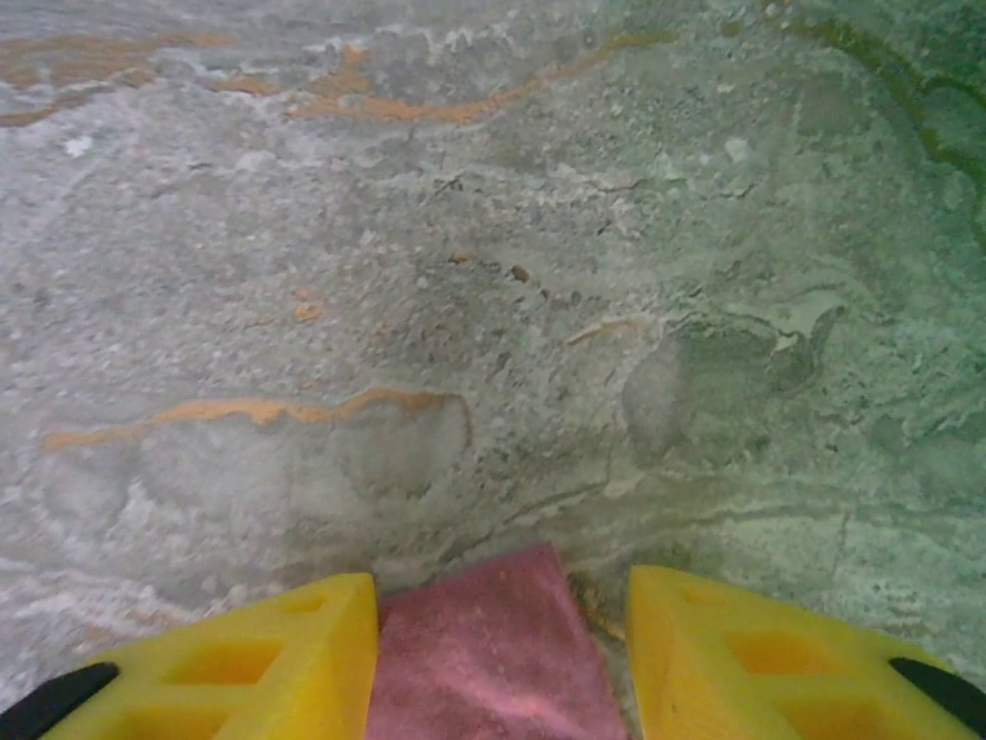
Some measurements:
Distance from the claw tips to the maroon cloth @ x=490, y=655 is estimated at 1.1cm.
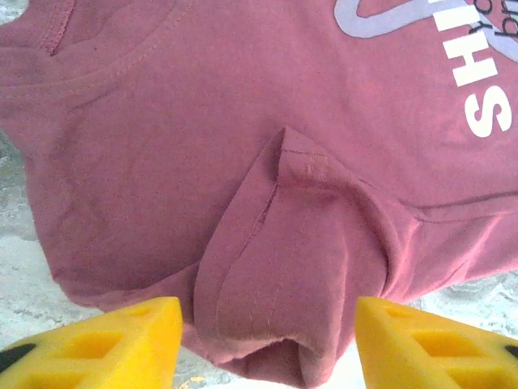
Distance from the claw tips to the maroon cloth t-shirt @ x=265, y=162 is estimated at 7.9cm.
